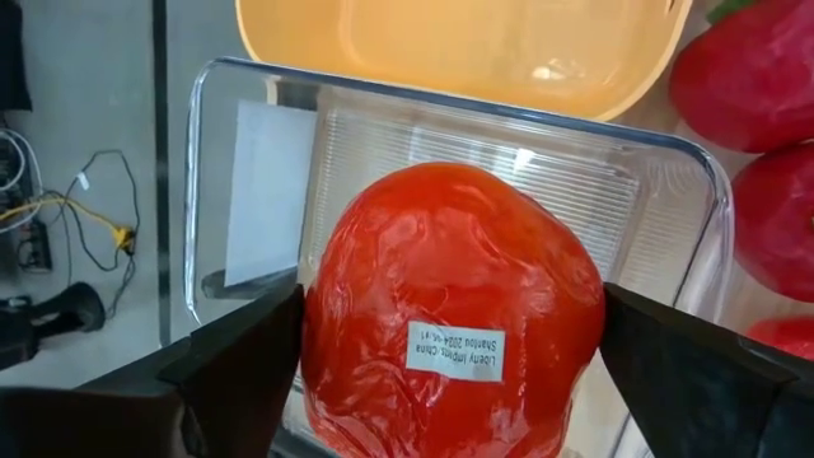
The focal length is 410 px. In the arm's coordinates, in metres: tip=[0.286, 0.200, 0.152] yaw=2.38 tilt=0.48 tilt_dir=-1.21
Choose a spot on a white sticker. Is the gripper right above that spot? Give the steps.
White sticker: pixel (455, 350)
Going straight down, the gripper lands at: (448, 305)
Error right in the picture ≈ 0.011 m
Error up in the picture ≈ 0.000 m
Picture right, in the arm's axes = (cos(yaw), sin(yaw)) = (cos(2.38), sin(2.38)) = (-0.724, 0.690)
Picture up, in the arm's axes = (-sin(yaw), cos(yaw)) = (-0.690, -0.724)
Move = error right × picture right + error up × picture up = 0.011 × (-0.724, 0.690) + 0.000 × (-0.690, -0.724) = (-0.008, 0.008) m
Target = tip + move = (0.286, 0.200) + (-0.008, 0.008) = (0.278, 0.208) m
Distance to move = √((-0.008)² + 0.008²) = 0.011 m
Lined up (within 0.02 m)? 0.011 < 0.02, so yes
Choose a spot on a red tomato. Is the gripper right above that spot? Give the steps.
Red tomato: pixel (452, 305)
Going straight down, the gripper lands at: (448, 305)
Error right in the picture ≈ 0.009 m
Error up in the picture ≈ 0.009 m
Picture right, in the arm's axes = (cos(yaw), sin(yaw)) = (cos(2.38), sin(2.38)) = (-0.724, 0.690)
Picture up, in the arm's axes = (-sin(yaw), cos(yaw)) = (-0.690, -0.724)
Move = error right × picture right + error up × picture up = 0.009 × (-0.724, 0.690) + 0.009 × (-0.690, -0.724) = (-0.013, 0.000) m
Target = tip + move = (0.286, 0.200) + (-0.013, 0.000) = (0.273, 0.200) m
Distance to move = √((-0.013)² + 0.000²) = 0.013 m
Lined up (within 0.02 m)? 0.013 < 0.02, so yes
